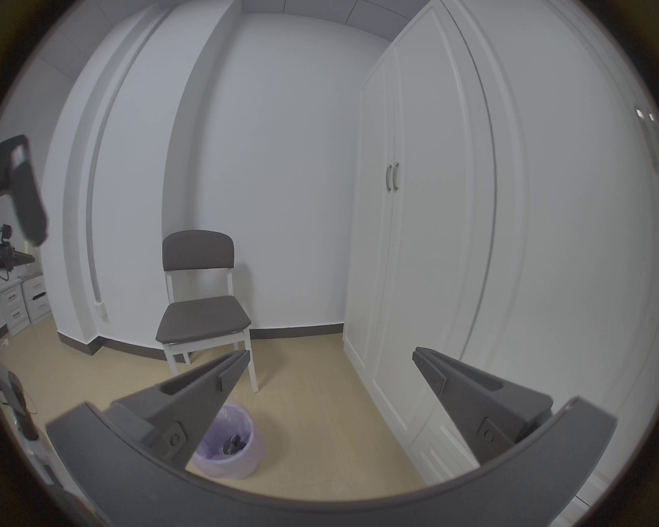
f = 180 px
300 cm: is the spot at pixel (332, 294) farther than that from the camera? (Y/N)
N
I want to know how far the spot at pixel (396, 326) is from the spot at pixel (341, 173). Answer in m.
approximately 1.02 m
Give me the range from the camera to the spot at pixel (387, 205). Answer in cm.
approximately 68 cm
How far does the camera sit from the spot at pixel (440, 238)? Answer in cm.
approximately 43 cm
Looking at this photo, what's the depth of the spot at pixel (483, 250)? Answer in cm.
approximately 31 cm
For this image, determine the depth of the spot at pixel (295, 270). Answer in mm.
approximately 1203 mm
